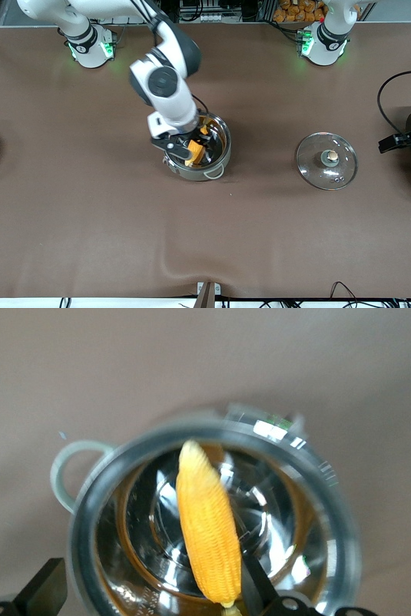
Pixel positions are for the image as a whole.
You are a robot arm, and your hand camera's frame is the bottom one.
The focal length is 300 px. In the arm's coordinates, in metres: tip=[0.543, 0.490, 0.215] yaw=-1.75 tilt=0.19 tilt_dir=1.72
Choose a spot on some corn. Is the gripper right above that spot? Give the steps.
Corn: pixel (208, 528)
Going straight down, the gripper lands at: (179, 505)
Offset right in the image: about 0.025 m
Offset up in the image: about -0.018 m
Image right, in the arm's axes = (cos(yaw), sin(yaw)) = (cos(-1.75), sin(-1.75)) = (-0.178, -0.984)
Image up, in the arm's axes = (-sin(yaw), cos(yaw)) = (0.984, -0.178)
Move = offset right * image right + offset up * image up = 0.025 * (-0.178, -0.984) + (-0.018) * (0.984, -0.178) = (-0.022, -0.021) m
Goal = tip + move = (0.543, 0.490) + (-0.022, -0.021) = (0.521, 0.469) m
Length of the move = sqrt((-0.022)^2 + (-0.021)^2) = 0.030 m
Lined up (within 0.02 m)? 0.030 >= 0.02, so no
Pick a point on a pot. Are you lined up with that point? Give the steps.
Pot: pixel (327, 488)
Going straight down, the gripper lands at: (179, 505)
Offset right in the image: about 0.114 m
Offset up in the image: about 0.019 m
Image right, in the arm's axes = (cos(yaw), sin(yaw)) = (cos(-1.75), sin(-1.75)) = (-0.178, -0.984)
Image up, in the arm's axes = (-sin(yaw), cos(yaw)) = (0.984, -0.178)
Move = offset right * image right + offset up * image up = 0.114 * (-0.178, -0.984) + 0.019 * (0.984, -0.178) = (-0.002, -0.116) m
Goal = tip + move = (0.543, 0.490) + (-0.002, -0.116) = (0.541, 0.374) m
Length of the move = sqrt((-0.002)^2 + (-0.116)^2) = 0.116 m
Lined up (within 0.02 m)? 0.116 >= 0.02, so no
